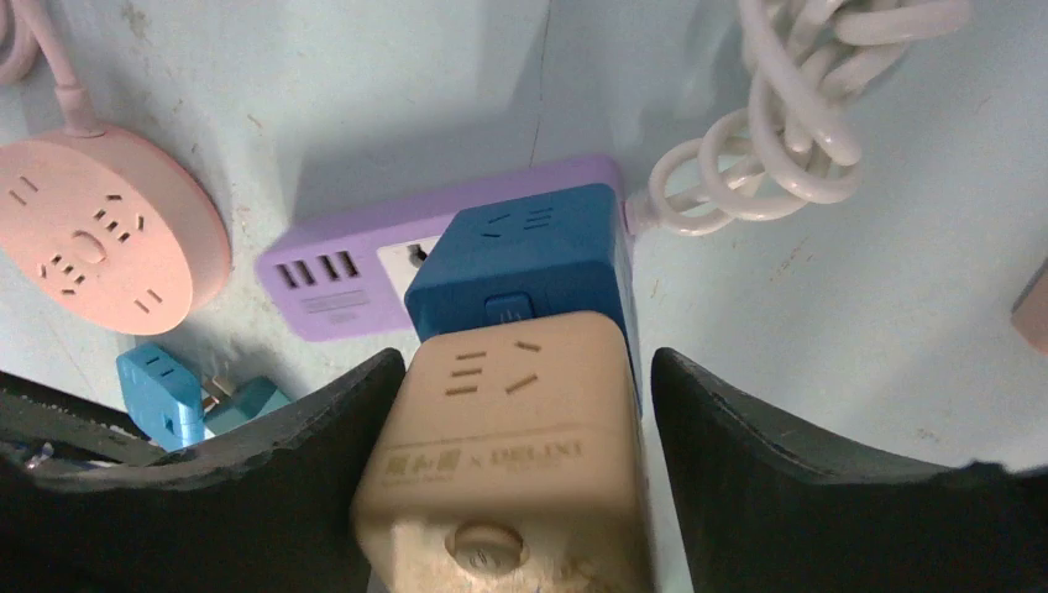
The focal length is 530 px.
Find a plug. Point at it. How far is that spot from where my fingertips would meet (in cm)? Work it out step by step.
Where the fingertips would meet: at (525, 361), depth ≈ 14.9 cm
Plug: at (499, 505), depth ≈ 9.2 cm
Forward = object depth − fingertip depth = 9.2 − 14.9 = -5.7 cm
Right of the fingertips ≈ -0.4 cm
Down from the fingertips ≈ 1.8 cm
Straight-line distance = √(forward² + right² + down²) = √((-5.7)² + (-0.4)² + 1.8²) = 6.0 cm
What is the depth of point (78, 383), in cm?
35.2
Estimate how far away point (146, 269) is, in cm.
24.4
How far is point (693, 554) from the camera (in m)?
0.113
